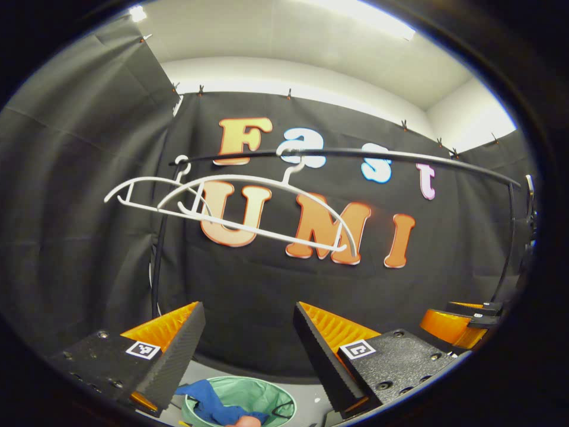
Estimate depth: the surface at 254,251.
(A) 25.5 centimeters (B) 45.0 centimeters (C) 79.5 centimeters (D) 14.4 centimeters
(C)

What's the distance between the surface at 406,268 and the surface at 254,251?
(A) 149.4 centimeters (B) 595.2 centimeters (C) 298.3 centimeters (D) 74.9 centimeters
(D)

What's the distance to the surface at 258,95 from the camera position?
(A) 138.9 centimeters (B) 87.2 centimeters
(B)

How far away does the surface at 320,167 sit from the point where this was shot?
(A) 126.5 centimeters (B) 81.5 centimeters
(B)

